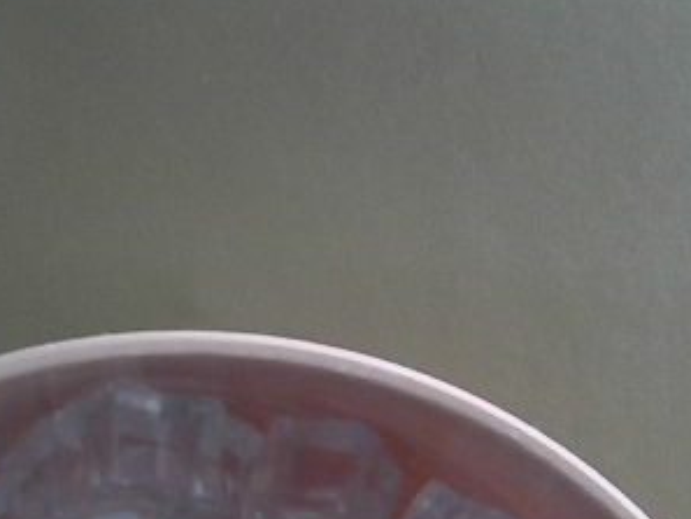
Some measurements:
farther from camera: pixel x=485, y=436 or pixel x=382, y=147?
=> pixel x=382, y=147
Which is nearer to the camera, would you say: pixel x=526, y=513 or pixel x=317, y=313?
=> pixel x=526, y=513
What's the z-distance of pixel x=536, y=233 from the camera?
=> about 26.4cm
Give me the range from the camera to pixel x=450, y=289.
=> about 26.2cm
